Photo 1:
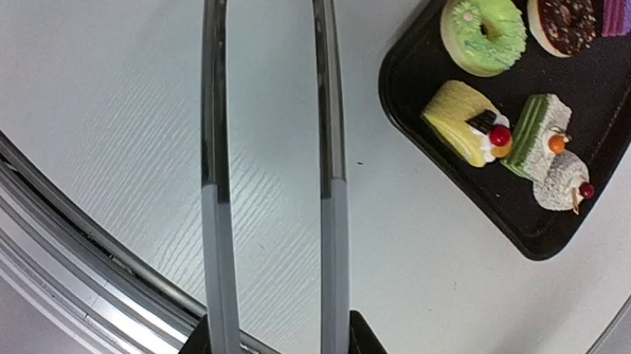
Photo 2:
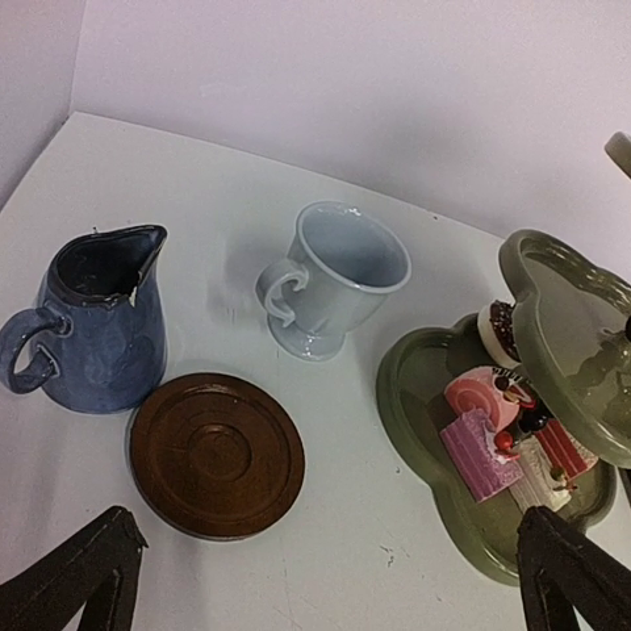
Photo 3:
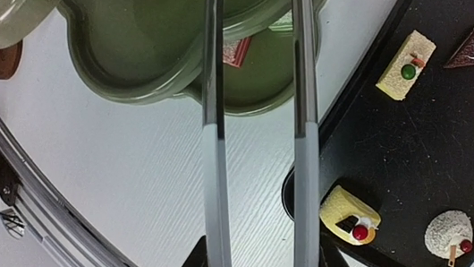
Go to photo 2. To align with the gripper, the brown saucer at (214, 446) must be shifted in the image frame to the right.
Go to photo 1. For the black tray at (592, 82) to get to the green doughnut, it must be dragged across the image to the left.
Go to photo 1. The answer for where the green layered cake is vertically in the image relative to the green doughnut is down.
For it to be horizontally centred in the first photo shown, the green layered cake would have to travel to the left.
